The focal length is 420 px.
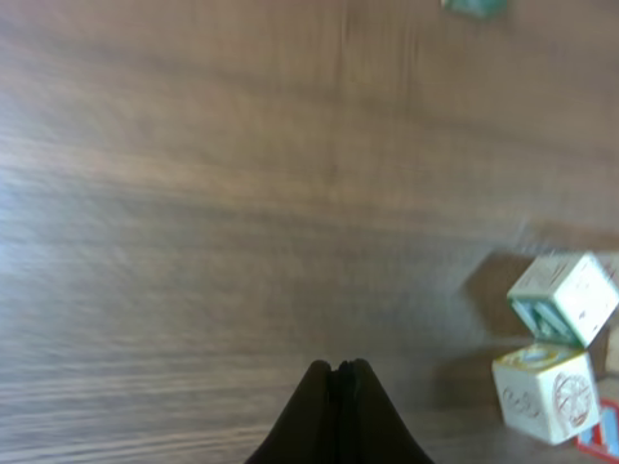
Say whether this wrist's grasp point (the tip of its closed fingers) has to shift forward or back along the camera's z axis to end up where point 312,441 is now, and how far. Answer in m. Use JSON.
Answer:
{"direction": "back", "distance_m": 0.035}

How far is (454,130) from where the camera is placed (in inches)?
7.90

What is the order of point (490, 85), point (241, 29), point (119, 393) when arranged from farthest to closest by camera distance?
point (490, 85) > point (241, 29) > point (119, 393)

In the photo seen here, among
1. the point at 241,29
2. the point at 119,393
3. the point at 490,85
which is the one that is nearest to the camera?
the point at 119,393

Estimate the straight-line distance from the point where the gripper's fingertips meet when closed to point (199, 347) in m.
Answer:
0.079

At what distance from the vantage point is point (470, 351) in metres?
0.189

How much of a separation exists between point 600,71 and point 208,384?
0.272 m

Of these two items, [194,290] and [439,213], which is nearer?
[194,290]

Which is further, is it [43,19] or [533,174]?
[533,174]

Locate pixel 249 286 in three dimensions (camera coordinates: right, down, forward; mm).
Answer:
(-23, 21, 166)

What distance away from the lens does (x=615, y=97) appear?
0.236m

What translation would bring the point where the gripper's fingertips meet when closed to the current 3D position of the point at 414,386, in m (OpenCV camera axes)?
(0.039, 0.033, 0.084)

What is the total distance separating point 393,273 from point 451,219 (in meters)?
0.041

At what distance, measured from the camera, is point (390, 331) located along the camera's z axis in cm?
17.9

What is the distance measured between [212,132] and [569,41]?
0.694 ft

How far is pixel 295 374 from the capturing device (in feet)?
0.545

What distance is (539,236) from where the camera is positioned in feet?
0.681

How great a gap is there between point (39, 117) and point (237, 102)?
2.74 inches

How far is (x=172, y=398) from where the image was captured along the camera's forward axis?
154 millimetres

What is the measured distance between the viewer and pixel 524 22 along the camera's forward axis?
222 millimetres

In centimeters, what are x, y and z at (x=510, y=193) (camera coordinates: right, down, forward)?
(10.2, -1.9, 20.6)

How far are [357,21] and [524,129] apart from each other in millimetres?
103

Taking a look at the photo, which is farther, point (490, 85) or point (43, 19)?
point (490, 85)

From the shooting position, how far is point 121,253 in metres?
0.155

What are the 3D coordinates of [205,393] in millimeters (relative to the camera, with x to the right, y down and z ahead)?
(-38, 60, 157)

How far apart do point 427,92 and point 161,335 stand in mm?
159

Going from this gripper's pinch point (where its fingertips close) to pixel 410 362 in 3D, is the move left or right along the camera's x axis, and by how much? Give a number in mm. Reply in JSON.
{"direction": "right", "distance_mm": 38}
